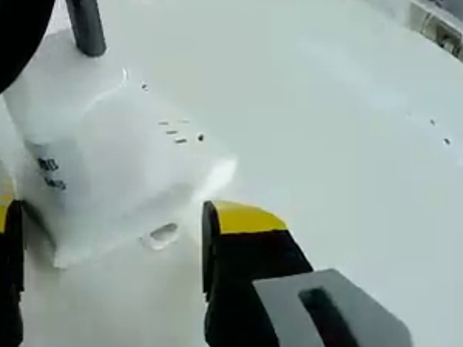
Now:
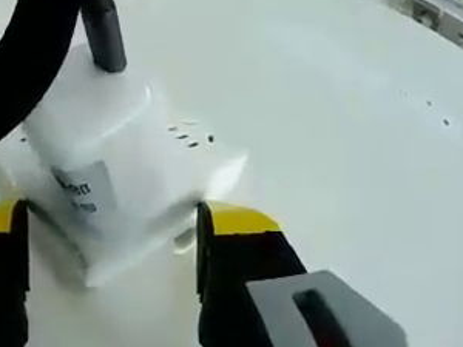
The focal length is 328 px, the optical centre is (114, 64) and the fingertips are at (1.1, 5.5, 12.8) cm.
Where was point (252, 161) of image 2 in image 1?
[243, 163]
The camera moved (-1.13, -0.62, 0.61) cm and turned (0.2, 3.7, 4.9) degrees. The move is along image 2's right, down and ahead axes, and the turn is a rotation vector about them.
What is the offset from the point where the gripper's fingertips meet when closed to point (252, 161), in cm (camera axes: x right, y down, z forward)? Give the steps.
In image 1: (243, 163)
Lens distortion: too large to triangulate
Depth by eye: about 16.7 cm
Right of the camera: about 7.8 cm
Down from the camera: about 5.4 cm
Offset = (right, down, depth) - fingertips = (7.8, 5.4, 16.7) - (1.1, 5.5, 12.8) = (6.7, -0.1, 3.9) cm
Between the fingers? no
